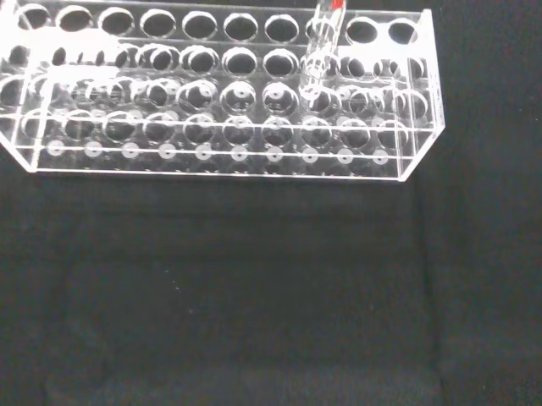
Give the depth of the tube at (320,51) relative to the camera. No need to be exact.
about 0.31 metres

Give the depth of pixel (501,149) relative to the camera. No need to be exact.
about 0.36 metres

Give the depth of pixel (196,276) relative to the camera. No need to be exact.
about 0.32 metres

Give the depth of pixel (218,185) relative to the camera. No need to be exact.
about 0.34 metres

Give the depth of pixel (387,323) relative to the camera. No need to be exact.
about 0.31 metres

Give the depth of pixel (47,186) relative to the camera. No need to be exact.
about 0.33 metres

